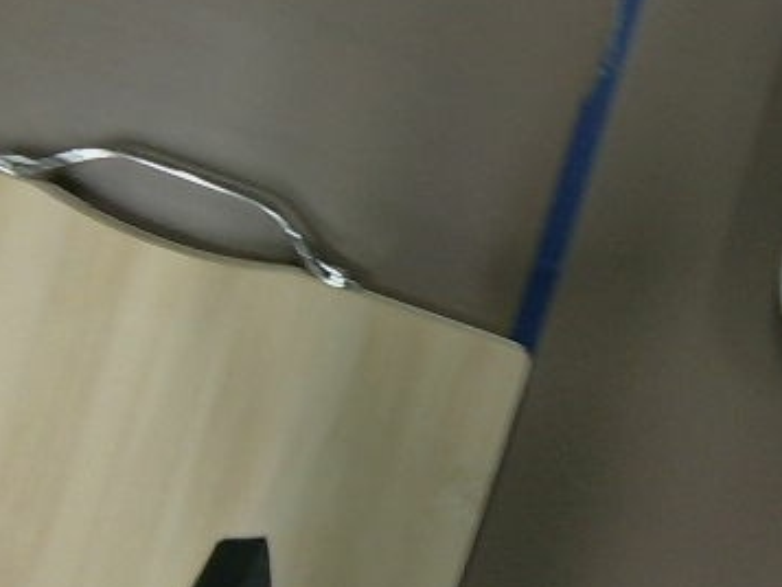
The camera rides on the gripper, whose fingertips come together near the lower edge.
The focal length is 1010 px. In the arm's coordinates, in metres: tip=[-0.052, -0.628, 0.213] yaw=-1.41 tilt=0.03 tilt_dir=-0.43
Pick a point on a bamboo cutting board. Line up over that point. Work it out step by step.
Bamboo cutting board: at (51, 399)
Where the gripper would land: (519, 315)
Error right in the image ≈ -0.160 m
Error up in the image ≈ -0.023 m
Image right, in the arm's axes = (cos(yaw), sin(yaw)) = (cos(-1.41), sin(-1.41)) = (0.160, -0.987)
Image up, in the arm's axes = (-sin(yaw), cos(yaw)) = (0.987, 0.160)
Move = error right * image right + error up * image up = -0.160 * (0.160, -0.987) + (-0.023) * (0.987, 0.160) = (-0.048, 0.154) m
New position = tip + move = (-0.052, -0.628) + (-0.048, 0.154) = (-0.100, -0.474) m
Distance to move = sqrt((-0.048)^2 + 0.154^2) = 0.161 m
Lined up to begin with (within 0.02 m)? 0.161 >= 0.02, so no
